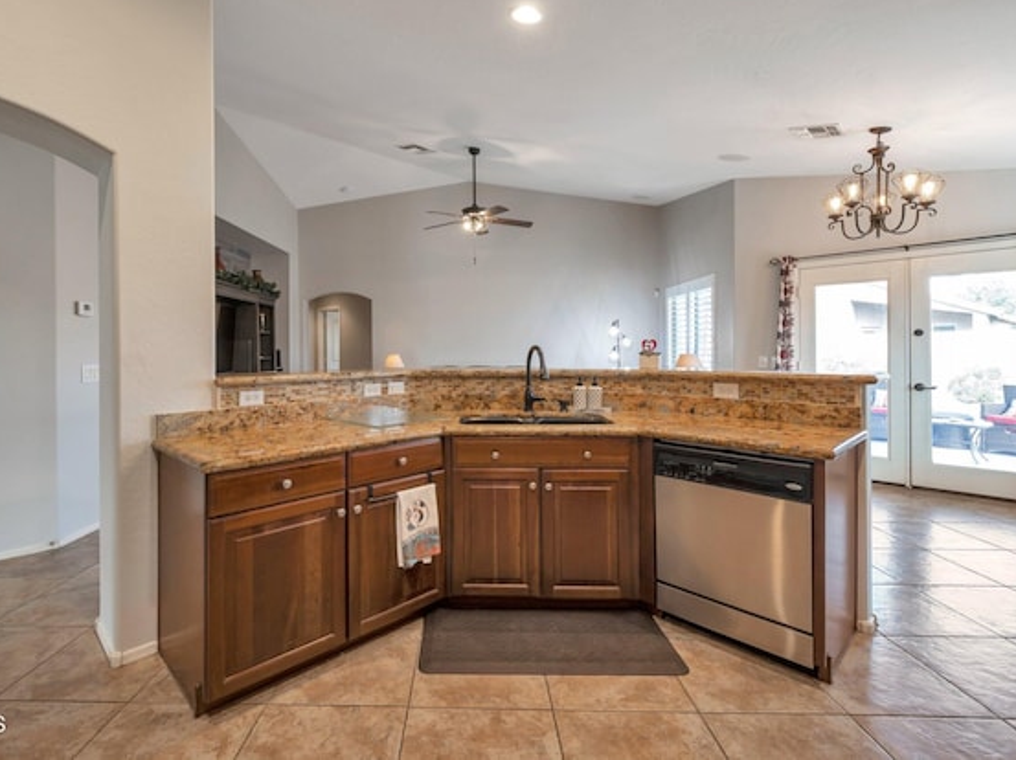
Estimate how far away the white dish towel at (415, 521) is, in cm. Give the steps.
Edge pixels: (415, 487), (419, 564)
Physical size: about 33.1 cm
Size in the image = sqrt((419 - 415)^2 + (564 - 487)^2) = 77 px
Focal length: about 530 px
Depth = focal length * physical size / size in the image = 530 * 33.1 / 77 = 227.8 cm
